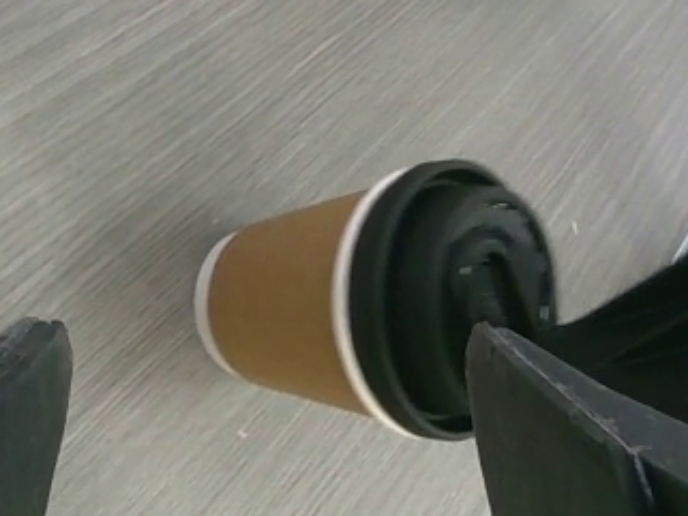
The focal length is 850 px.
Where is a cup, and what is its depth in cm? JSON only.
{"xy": [348, 300], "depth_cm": 24.9}
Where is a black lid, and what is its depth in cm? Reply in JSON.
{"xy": [451, 251], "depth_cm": 24.5}
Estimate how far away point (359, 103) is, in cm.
39.6
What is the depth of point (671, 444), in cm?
9.0
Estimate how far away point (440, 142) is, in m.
0.437
